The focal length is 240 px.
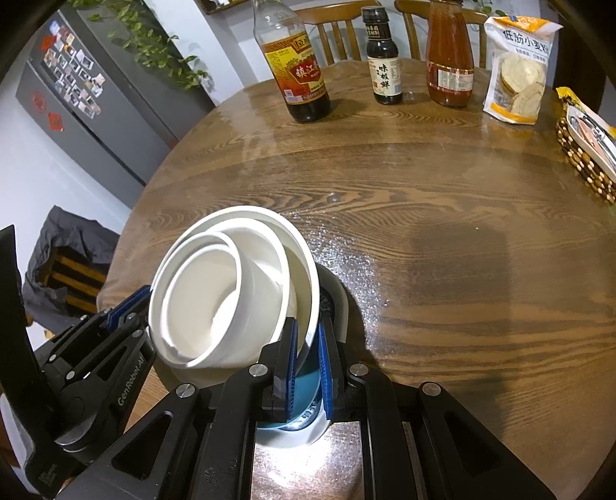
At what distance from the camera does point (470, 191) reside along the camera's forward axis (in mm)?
192

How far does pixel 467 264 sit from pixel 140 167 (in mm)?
1498

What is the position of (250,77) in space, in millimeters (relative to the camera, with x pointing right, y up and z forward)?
(-323, 1075, 1033)

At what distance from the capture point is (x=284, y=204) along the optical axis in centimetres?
25.0

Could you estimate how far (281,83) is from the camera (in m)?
0.246

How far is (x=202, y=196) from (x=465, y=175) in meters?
0.336

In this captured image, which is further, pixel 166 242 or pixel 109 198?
pixel 109 198

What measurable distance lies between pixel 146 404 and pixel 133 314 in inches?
6.82

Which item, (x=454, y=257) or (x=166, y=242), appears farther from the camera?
(x=166, y=242)

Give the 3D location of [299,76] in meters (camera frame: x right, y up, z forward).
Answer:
(-0.008, 0.237, 0.232)

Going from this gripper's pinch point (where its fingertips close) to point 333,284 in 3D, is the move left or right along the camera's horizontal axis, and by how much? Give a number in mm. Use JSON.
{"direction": "right", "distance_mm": 21}

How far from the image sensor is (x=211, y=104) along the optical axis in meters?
1.137

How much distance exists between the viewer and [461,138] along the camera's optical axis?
22.1 centimetres

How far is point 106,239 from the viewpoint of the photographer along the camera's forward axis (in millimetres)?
686

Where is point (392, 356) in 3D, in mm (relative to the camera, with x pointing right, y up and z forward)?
(65, -70, 160)

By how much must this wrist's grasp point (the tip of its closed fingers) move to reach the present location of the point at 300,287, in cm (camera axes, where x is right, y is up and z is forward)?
(-0.4, 2.3, 0.5)

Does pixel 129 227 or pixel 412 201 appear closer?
pixel 412 201

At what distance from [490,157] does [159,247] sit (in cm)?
45.2

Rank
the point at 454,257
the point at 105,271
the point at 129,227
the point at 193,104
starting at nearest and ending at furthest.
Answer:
the point at 454,257
the point at 129,227
the point at 105,271
the point at 193,104

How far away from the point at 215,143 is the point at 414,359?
0.434 metres

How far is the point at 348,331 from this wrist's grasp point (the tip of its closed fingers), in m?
0.061

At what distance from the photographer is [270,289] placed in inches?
5.12

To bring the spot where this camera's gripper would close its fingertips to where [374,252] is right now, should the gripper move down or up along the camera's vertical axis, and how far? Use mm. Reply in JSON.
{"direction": "up", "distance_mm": 45}

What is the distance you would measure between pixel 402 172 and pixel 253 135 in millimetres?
245

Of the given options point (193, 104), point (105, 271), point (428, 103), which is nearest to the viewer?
point (428, 103)

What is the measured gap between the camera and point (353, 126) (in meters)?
0.278

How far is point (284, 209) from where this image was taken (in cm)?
24.7
